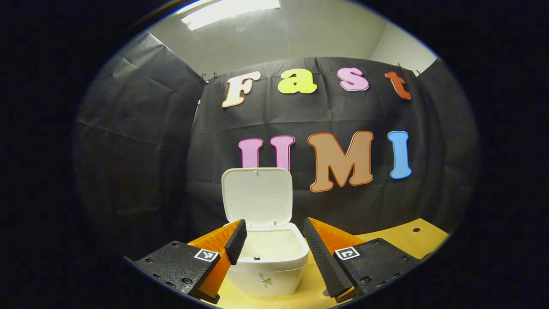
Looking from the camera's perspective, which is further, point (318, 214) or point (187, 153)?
point (187, 153)

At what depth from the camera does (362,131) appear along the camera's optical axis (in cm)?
54.0

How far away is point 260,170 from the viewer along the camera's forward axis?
328 millimetres

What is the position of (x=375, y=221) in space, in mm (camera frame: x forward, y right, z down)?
(488, 532, 392)

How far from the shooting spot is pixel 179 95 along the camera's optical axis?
65.4 cm

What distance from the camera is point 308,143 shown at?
612 mm

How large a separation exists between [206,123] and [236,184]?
0.693 metres

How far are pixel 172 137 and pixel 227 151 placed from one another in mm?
380

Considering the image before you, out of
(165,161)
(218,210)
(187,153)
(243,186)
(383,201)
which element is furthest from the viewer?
(187,153)

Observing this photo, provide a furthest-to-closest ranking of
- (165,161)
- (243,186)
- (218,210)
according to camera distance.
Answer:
(218,210) > (165,161) > (243,186)

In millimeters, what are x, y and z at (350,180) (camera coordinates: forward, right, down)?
(553, 355, 128)

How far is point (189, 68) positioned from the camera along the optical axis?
2.232 ft

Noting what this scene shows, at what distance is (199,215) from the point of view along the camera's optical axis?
2.410 feet

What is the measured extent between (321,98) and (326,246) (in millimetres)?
724

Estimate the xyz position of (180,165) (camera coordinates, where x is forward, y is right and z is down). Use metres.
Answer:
(0.723, -0.607, 0.073)

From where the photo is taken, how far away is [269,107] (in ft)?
2.297

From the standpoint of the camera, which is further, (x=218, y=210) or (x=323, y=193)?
(x=218, y=210)

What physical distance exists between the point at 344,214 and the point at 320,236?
1.976 feet

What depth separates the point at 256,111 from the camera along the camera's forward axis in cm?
72.0

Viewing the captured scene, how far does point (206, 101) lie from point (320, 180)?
3.195 feet

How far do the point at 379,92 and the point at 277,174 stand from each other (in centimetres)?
76.2

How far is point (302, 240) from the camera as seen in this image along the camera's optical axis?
24.5 centimetres

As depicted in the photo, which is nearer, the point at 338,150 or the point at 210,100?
the point at 338,150
